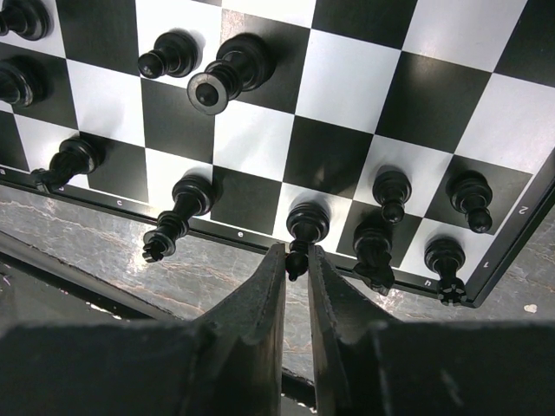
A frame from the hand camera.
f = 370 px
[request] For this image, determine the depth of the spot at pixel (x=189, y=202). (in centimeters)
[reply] The camera sees the spot at pixel (x=189, y=202) at a depth of 16.6cm.
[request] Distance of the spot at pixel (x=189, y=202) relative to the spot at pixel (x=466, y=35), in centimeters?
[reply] The distance of the spot at pixel (x=466, y=35) from the spot at pixel (x=189, y=202) is about 12.3cm.
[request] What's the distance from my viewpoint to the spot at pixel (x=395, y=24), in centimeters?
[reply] The camera is separated from the spot at pixel (x=395, y=24) by 12.0cm.
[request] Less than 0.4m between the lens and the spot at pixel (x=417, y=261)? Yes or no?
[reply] yes
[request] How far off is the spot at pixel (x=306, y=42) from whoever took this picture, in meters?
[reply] The spot at pixel (x=306, y=42) appears at a camera distance of 0.130m.
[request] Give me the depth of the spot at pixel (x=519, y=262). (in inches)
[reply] Measured from the camera, the spot at pixel (x=519, y=262) is 7.1in away.
